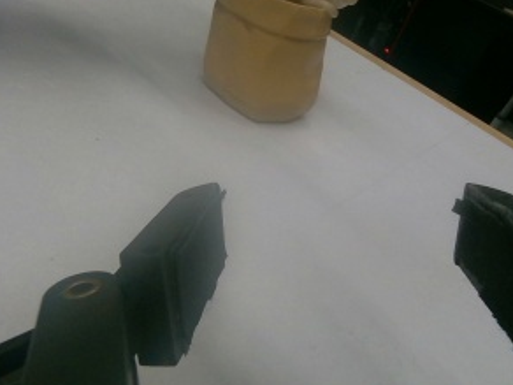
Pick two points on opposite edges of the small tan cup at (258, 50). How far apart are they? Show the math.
Physical size ≈ 7.8 cm
Edges: (207, 41), (322, 63)
Size in the image = √((322 − 207)² + (63 − 41)²) = 117 px
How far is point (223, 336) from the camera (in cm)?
13.7
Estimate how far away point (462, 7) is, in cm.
104.8
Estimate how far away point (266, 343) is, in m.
0.141
